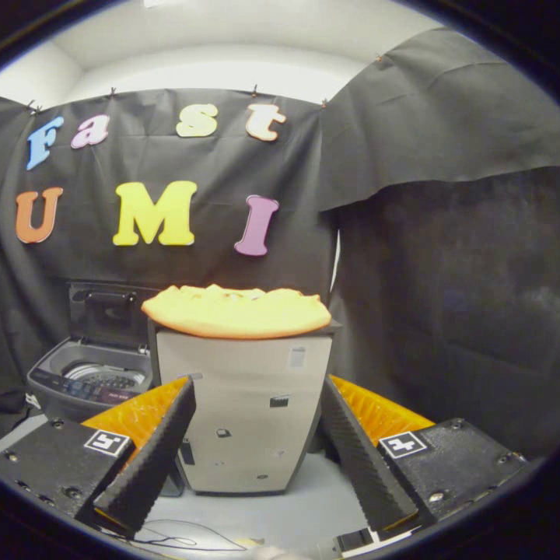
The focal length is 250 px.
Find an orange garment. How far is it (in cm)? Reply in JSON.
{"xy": [214, 312], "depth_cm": 51.4}
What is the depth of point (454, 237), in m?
0.482
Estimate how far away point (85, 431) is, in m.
0.066
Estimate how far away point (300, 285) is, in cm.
112.9
